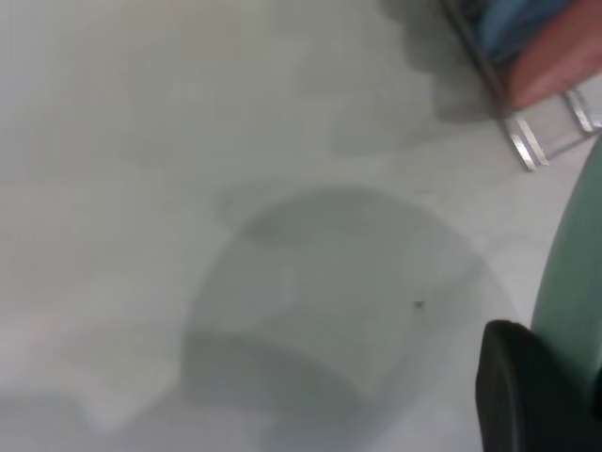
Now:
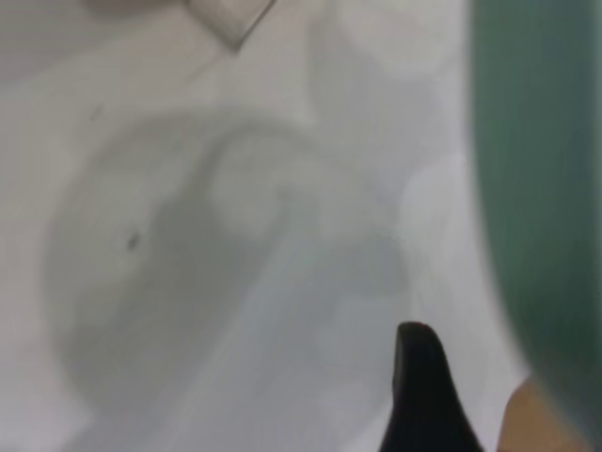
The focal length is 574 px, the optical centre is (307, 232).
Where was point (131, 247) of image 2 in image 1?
[418, 307]
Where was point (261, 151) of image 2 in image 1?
[527, 261]
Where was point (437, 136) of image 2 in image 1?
out of view
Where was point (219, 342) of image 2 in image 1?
[464, 413]
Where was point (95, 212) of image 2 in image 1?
[401, 270]
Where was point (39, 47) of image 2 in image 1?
[392, 134]
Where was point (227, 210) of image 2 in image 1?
[491, 302]
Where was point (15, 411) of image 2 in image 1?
[321, 404]
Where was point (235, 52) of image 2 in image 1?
[523, 173]
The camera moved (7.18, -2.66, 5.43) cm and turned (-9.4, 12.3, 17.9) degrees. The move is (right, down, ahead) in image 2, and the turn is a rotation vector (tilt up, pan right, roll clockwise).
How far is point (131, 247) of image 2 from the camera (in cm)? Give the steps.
In image 1: (418, 307)
Lens distortion: small
Without the rotation = (418, 307) rotated by (9.4, -12.3, -17.9) degrees = (298, 195)
Parallax in x = 298 − 131 = 167 px
Pixels from centre = 298 − 307 = -9 px
Depth = (focal length × move right − pixels from centre × move ahead) / parallax = (574 × 7.18 − (-9) × 5.43) / 167 = (4121.32 − (-48.87)) / 167 = 4170.19 / 167 = 25.0 cm
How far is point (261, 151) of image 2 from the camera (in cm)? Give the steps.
In image 1: (527, 261)
Lens distortion: small
Without the rotation = (527, 261) rotated by (9.4, -12.3, -17.9) degrees = (382, 121)
Parallax in x = 382 − 261 = 121 px
Pixels from centre = 382 − 307 = 75 px
Depth = (focal length × move right − pixels from centre × move ahead) / parallax = (574 × 7.18 − 75 × 5.43) / 121 = (4121.32 − 407.25) / 121 = 3714.07 / 121 = 30.7 cm
